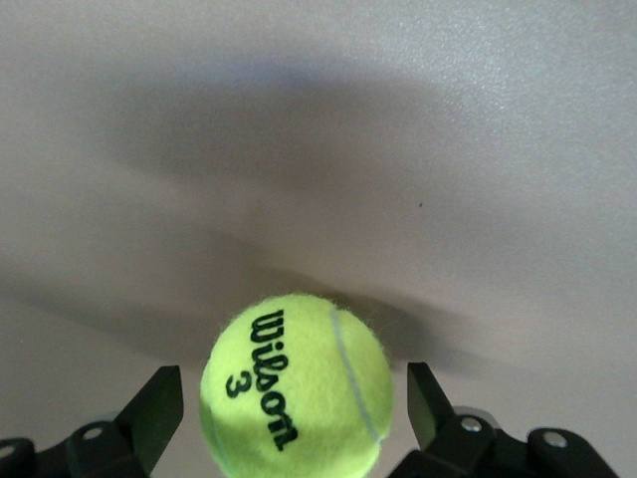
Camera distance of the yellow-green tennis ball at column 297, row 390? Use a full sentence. Looking through the camera, the yellow-green tennis ball at column 297, row 390 is about 0.109 metres away.
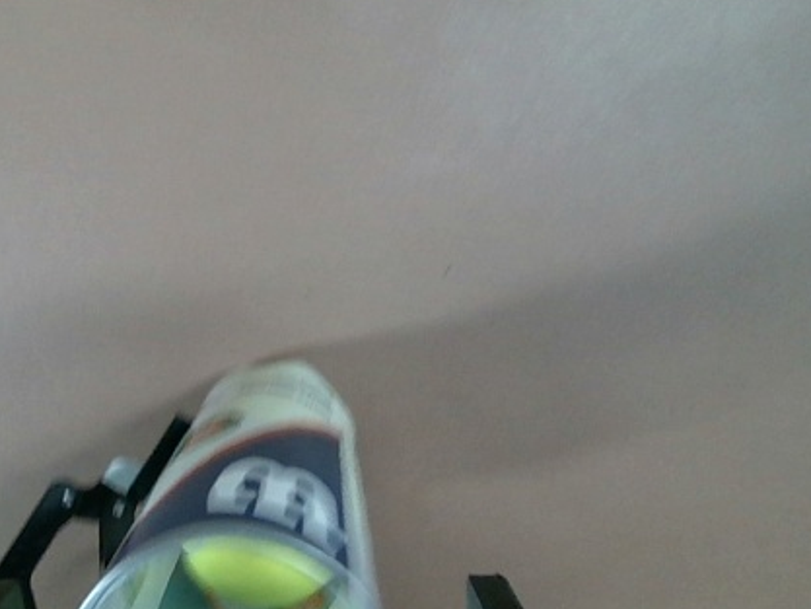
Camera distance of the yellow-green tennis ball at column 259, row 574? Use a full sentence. Looking through the camera, the yellow-green tennis ball at column 259, row 574 is about 0.183 metres away.
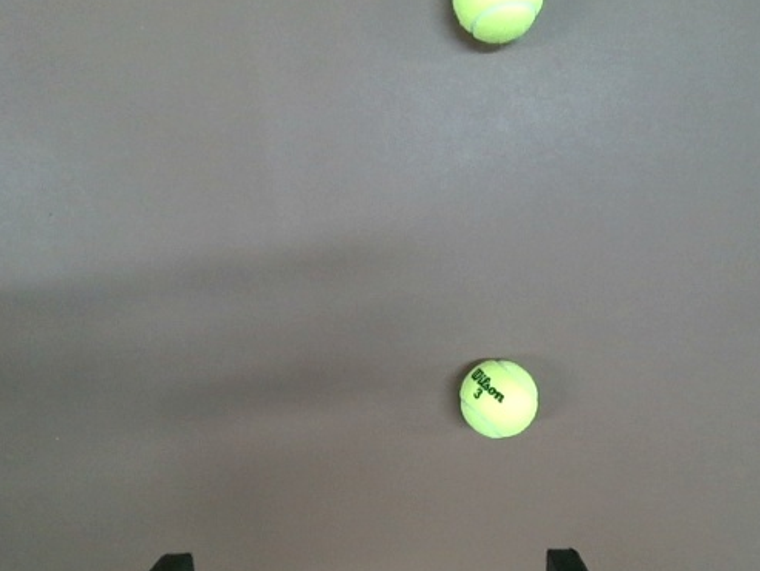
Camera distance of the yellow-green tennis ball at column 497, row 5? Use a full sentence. Looking through the camera, the yellow-green tennis ball at column 497, row 5 is about 0.425 metres away.
